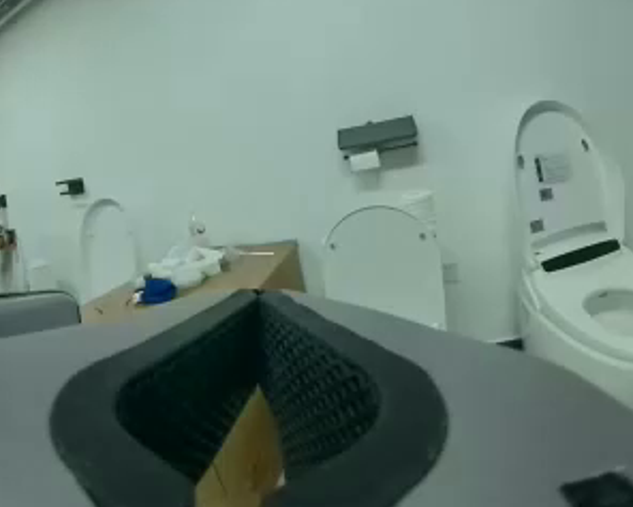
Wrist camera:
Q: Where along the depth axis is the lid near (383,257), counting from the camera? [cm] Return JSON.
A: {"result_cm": 104.3}
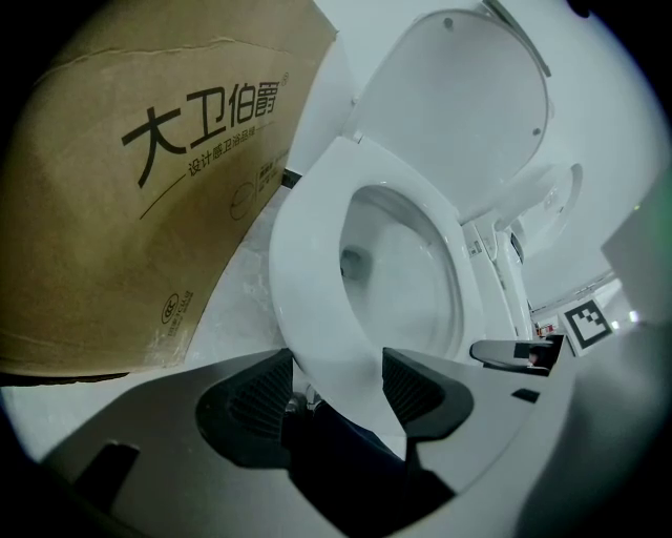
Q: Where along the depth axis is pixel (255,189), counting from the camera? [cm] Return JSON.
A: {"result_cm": 43.2}
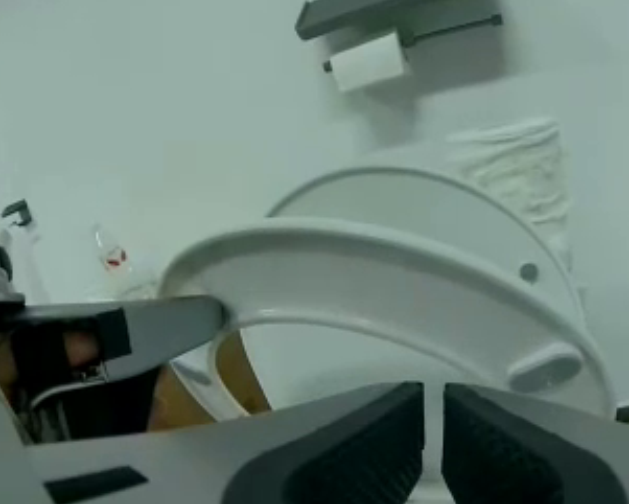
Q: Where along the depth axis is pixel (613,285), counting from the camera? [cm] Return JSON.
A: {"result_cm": 40.6}
